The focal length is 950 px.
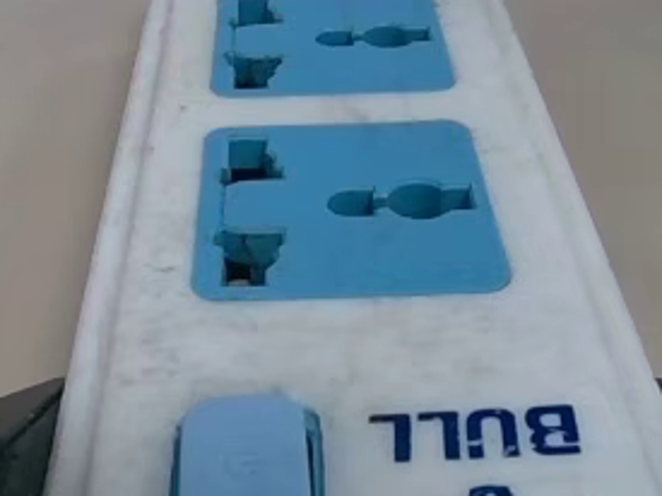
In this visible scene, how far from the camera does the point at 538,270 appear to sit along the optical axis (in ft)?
0.324

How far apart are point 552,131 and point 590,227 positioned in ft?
0.065

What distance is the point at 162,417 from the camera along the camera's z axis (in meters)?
0.082

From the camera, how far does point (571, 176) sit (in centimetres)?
11.4

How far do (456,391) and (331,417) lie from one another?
0.011 metres

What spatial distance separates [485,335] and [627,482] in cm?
2.0

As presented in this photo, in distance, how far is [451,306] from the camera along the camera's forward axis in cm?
9.4

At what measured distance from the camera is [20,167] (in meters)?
0.182

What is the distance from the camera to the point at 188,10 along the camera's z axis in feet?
0.492

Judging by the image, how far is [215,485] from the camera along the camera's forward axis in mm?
73

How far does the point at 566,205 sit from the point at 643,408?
3.2 centimetres

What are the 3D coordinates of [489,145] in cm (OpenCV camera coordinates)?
(1.9, -1.2, 11.8)

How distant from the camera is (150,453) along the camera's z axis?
79mm

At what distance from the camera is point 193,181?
0.113 m

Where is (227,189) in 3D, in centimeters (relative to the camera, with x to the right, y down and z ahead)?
(-1.2, -0.7, 11.1)

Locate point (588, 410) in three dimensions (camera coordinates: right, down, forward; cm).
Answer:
(2.2, 1.4, 8.3)
